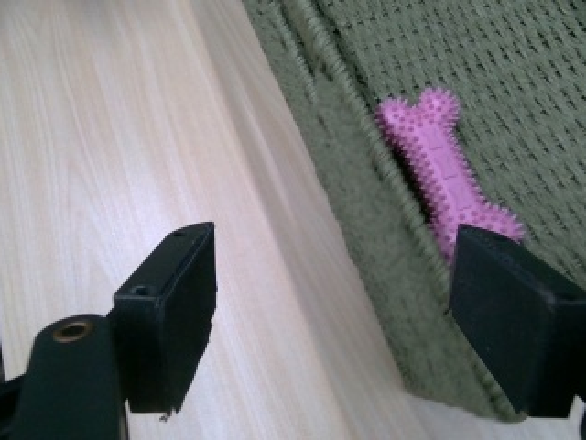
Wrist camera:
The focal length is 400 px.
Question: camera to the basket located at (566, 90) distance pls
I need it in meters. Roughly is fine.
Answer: The basket located at (566, 90) sits about 0.28 m away.

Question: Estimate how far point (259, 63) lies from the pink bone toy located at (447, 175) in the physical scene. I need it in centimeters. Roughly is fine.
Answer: approx 17 cm

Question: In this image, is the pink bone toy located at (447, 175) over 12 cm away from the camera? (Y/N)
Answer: Y

